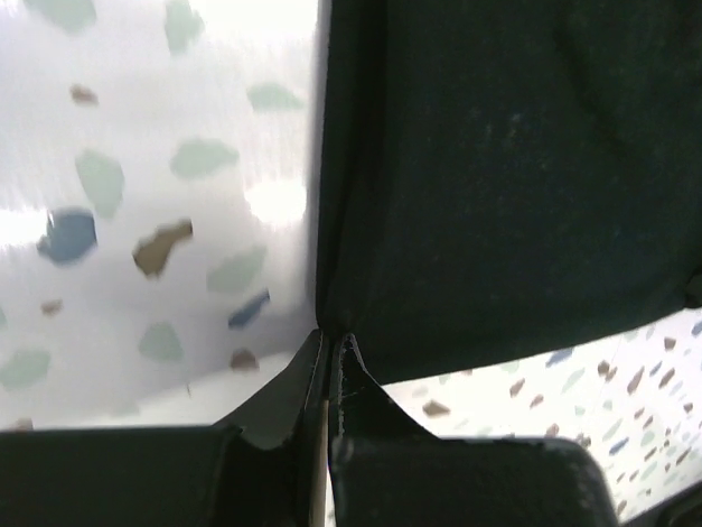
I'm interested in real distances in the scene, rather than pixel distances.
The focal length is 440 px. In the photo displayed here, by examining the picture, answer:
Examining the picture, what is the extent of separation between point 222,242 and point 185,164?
24 millimetres

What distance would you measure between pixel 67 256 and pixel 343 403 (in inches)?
3.19

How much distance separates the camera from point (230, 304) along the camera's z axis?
5.36 inches

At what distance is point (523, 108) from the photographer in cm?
15.5

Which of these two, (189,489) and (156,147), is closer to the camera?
(189,489)

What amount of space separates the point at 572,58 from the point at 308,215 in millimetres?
110

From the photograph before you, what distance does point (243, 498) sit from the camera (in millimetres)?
42

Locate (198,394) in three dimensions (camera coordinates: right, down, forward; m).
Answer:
(-0.051, 0.043, 0.145)

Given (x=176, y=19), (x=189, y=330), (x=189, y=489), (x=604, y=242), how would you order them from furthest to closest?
(x=604, y=242) → (x=189, y=330) → (x=176, y=19) → (x=189, y=489)

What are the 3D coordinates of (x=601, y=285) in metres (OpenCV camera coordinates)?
(0.125, 0.011, 0.214)

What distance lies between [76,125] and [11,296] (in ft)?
0.154

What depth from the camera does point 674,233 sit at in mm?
220

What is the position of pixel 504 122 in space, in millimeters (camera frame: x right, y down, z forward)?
(54, -50, 154)

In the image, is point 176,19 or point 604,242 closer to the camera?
point 176,19

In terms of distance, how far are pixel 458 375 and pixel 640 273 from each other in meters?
0.115

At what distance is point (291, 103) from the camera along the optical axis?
0.389ft

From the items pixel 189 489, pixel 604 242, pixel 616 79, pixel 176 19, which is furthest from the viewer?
pixel 604 242

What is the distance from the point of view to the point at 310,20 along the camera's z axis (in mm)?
112

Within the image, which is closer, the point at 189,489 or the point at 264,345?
the point at 189,489

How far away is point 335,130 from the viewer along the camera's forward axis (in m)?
0.128

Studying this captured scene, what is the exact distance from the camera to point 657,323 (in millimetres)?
257

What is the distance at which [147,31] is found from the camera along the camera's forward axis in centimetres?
9.9

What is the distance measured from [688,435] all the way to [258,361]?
397 mm
